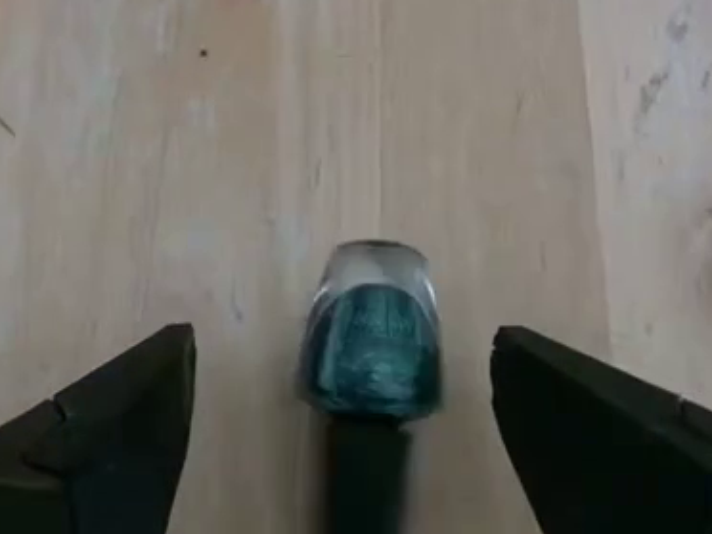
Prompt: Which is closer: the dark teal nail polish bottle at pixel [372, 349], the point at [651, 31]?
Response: The dark teal nail polish bottle at pixel [372, 349] sits closer.

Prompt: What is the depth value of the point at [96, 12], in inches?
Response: Maybe 5.2 in.

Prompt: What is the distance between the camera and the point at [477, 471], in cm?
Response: 12.0 cm or so.

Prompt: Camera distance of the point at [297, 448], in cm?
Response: The point at [297, 448] sits about 11.6 cm away.

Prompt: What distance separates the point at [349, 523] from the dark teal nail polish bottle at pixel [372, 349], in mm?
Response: Straight line: 32 mm.

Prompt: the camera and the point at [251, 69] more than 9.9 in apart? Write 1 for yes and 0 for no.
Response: 0

